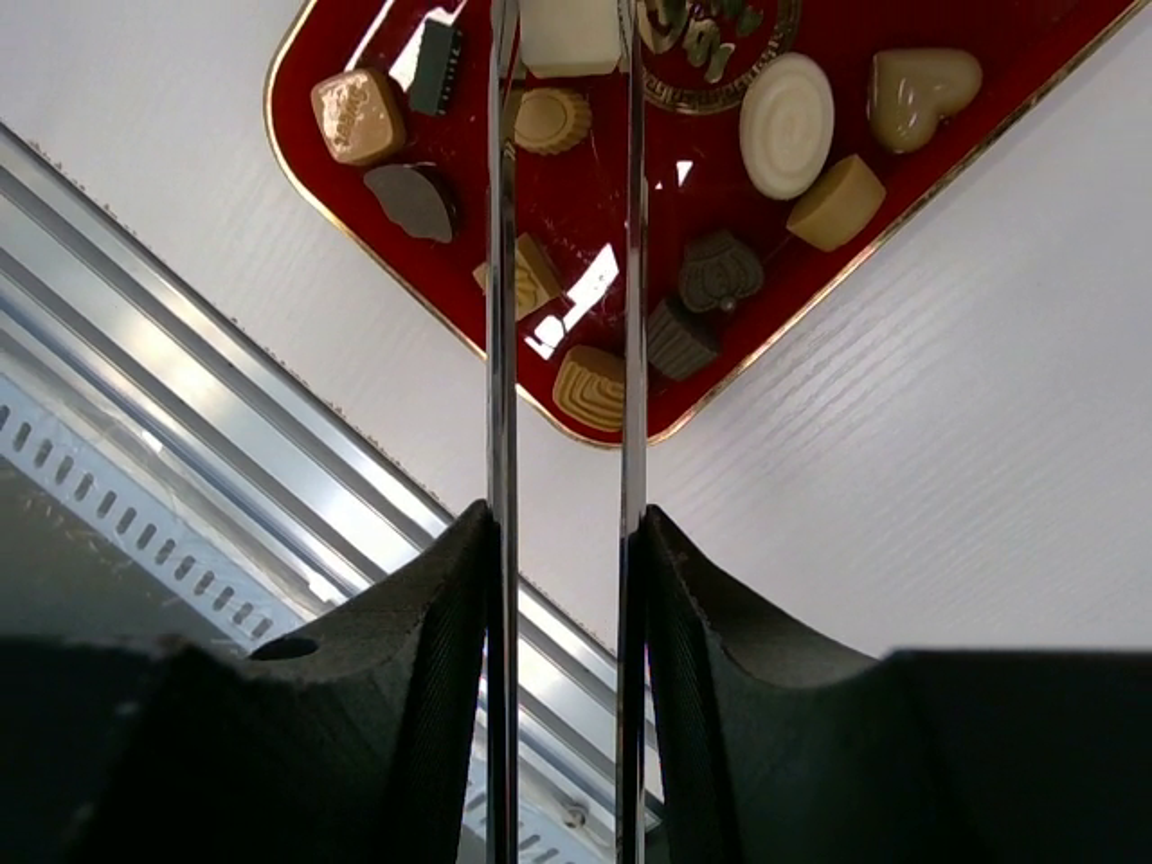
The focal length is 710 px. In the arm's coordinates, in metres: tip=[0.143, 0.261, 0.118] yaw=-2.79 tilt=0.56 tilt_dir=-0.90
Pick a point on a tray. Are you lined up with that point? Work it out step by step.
Tray: at (1030, 44)
Where the gripper would land: (617, 404)
Offset right in the image ~ 0.106 m
Offset up in the image ~ 0.103 m
Image right, in the arm's axes = (cos(yaw), sin(yaw)) = (cos(-2.79), sin(-2.79)) = (-0.939, -0.344)
Image up, in the arm's axes = (-sin(yaw), cos(yaw)) = (0.344, -0.939)
Move = offset right * image right + offset up * image up = 0.106 * (-0.939, -0.344) + 0.103 * (0.344, -0.939) = (-0.064, -0.133) m
Target = tip + move = (0.143, 0.261) + (-0.064, -0.133) = (0.079, 0.128) m
Distance to move = sqrt((-0.064)**2 + (-0.133)**2) = 0.148 m
Lined up (within 0.02 m)? 0.148 >= 0.02, so no
